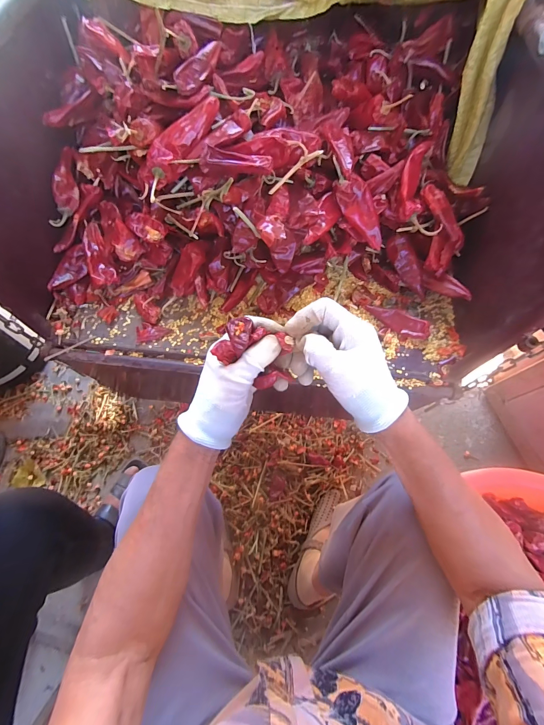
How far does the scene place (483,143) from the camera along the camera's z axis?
40.1cm

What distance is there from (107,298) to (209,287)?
143 millimetres

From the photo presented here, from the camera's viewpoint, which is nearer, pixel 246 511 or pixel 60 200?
pixel 60 200

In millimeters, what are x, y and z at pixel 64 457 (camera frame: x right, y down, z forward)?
(-508, 232, 769)

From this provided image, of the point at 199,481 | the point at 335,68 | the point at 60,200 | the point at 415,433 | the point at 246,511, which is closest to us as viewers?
the point at 415,433

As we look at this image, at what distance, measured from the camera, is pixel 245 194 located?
0.370 meters

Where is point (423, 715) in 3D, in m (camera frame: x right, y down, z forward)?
(0.156, 0.363, 0.324)

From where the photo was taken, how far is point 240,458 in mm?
762

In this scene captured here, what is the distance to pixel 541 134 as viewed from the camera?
304 mm

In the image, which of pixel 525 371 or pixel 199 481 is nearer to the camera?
pixel 199 481

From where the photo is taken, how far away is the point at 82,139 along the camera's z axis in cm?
43.1

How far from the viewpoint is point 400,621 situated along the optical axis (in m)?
0.346

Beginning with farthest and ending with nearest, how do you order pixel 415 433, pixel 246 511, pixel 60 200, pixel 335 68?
1. pixel 246 511
2. pixel 335 68
3. pixel 60 200
4. pixel 415 433

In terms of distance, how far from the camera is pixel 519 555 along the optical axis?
0.955 ft

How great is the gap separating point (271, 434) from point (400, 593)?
1.443 ft

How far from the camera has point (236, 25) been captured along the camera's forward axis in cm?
37.7

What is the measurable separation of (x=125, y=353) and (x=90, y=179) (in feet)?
0.774

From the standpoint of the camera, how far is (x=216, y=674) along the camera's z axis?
1.135ft

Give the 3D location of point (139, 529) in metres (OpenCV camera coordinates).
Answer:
(-0.124, 0.156, 0.295)

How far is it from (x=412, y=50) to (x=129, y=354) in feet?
1.745

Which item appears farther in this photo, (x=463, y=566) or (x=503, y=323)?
(x=503, y=323)

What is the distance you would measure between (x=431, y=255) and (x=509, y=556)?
0.330 m

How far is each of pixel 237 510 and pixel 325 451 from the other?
0.243 m
